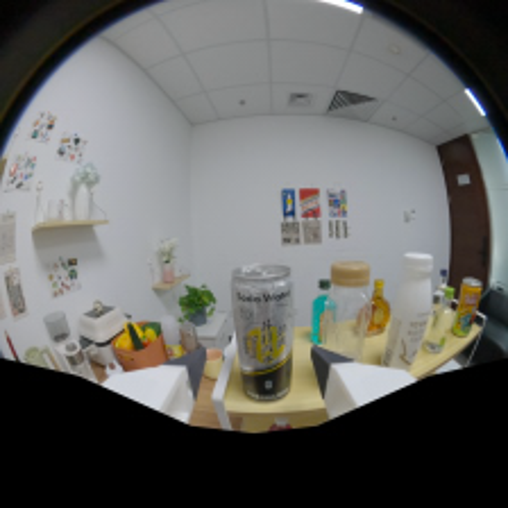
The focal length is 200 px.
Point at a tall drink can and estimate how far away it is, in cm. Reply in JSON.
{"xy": [261, 332], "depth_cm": 15.3}
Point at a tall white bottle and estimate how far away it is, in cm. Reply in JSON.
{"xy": [413, 309], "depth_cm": 15.0}
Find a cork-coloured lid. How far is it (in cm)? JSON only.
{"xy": [350, 273], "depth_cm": 15.5}
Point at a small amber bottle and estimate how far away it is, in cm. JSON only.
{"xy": [379, 307], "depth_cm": 26.7}
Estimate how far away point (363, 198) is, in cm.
182.8
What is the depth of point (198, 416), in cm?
41.2
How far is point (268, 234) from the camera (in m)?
1.960
